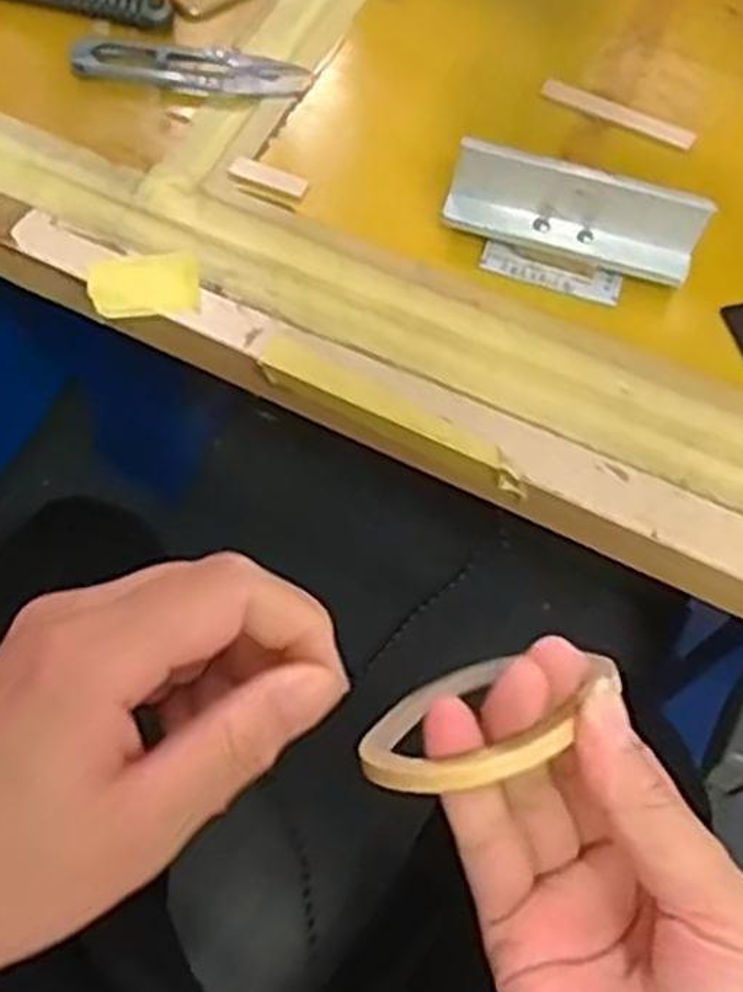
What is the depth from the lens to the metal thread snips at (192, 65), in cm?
46.0
